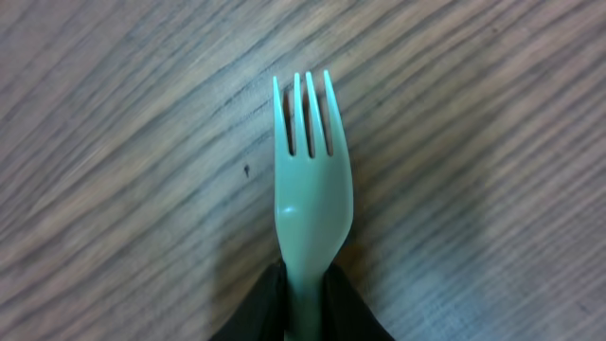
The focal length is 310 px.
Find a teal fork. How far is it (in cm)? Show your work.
Position in the image: (314, 188)
Opposite edges: (274, 205), (352, 205)
Size in the image = 352 - 274 = 78 px
Physical size ≈ 2.3 cm
Distance from the camera = focal length * physical size / size in the image = 310 * 2.3 / 78 = 9.1 cm
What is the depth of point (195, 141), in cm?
10.2
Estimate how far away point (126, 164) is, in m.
0.103
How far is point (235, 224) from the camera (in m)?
0.102
